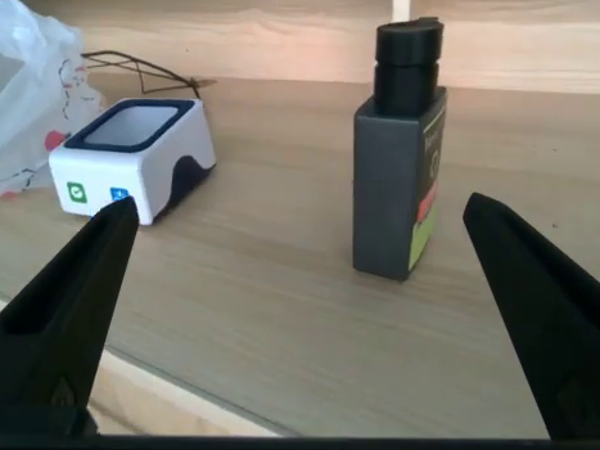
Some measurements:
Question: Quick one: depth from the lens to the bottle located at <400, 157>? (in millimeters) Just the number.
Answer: 205

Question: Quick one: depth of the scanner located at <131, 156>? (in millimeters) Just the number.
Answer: 288

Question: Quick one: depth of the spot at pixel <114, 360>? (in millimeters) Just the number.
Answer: 216

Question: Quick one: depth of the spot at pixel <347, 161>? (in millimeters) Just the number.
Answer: 372

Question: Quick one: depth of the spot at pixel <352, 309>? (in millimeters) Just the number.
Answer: 228

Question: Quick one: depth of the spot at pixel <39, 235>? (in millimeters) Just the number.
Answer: 307

